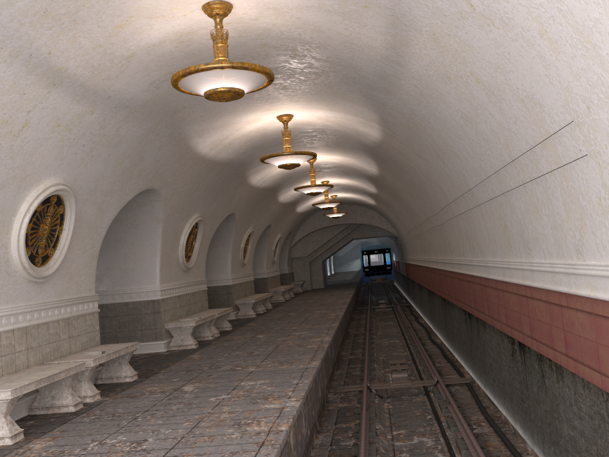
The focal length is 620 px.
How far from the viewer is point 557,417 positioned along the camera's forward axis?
20.4 feet

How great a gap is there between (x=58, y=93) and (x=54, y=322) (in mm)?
2997

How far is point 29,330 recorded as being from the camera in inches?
286

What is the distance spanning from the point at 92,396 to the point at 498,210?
17.2 feet

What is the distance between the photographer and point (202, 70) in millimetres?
5665

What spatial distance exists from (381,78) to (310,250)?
23.7 metres

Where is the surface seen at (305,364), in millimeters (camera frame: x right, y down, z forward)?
(11, 1896, 8742)

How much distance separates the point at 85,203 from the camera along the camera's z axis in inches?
329

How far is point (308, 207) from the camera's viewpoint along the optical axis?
26.6 metres

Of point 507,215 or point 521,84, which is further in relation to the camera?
point 507,215

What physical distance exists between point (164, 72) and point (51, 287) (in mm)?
3006

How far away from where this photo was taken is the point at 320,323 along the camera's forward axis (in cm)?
1421

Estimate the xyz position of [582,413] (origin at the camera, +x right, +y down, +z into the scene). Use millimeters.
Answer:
(2420, 1611, 5414)

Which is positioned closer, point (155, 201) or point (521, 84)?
point (521, 84)

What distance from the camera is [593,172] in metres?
4.08

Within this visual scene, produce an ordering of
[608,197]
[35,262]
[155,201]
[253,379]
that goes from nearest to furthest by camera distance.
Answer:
[608,197] → [35,262] → [253,379] → [155,201]

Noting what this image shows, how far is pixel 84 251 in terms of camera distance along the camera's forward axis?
8.69 meters

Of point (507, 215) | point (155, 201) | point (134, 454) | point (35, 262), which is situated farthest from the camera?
point (155, 201)

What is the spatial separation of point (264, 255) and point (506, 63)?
19469 millimetres

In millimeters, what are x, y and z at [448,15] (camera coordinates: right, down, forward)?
(1100, -1634, 4740)

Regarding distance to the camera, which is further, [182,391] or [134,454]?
[182,391]

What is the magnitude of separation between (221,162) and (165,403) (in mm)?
6286

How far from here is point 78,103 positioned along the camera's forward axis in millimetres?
6820
